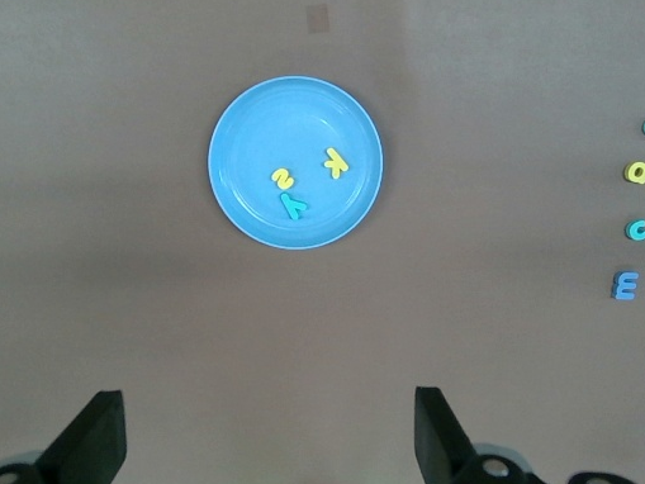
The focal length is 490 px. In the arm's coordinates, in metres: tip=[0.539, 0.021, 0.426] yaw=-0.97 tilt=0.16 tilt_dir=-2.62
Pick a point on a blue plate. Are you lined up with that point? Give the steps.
Blue plate: pixel (261, 131)
Spot straight below the gripper: (298, 176)
Gap right in the image ≈ -0.040 m
Gap up in the image ≈ 0.054 m
Image right, in the arm's axes = (cos(yaw), sin(yaw)) = (cos(-0.97), sin(-0.97)) = (0.565, -0.825)
Image up, in the arm's axes = (-sin(yaw), cos(yaw)) = (0.825, 0.565)
Move = gap right · image right + gap up · image up = -0.040 · (0.565, -0.825) + 0.054 · (0.825, 0.565) = (0.022, 0.064) m
Target = tip + move = (0.539, 0.021) + (0.022, 0.064) = (0.561, 0.085) m
Distance to move = √(0.022² + 0.064²) = 0.068 m
Lined up (within 0.02 m)? 0.068 ≥ 0.02, so no
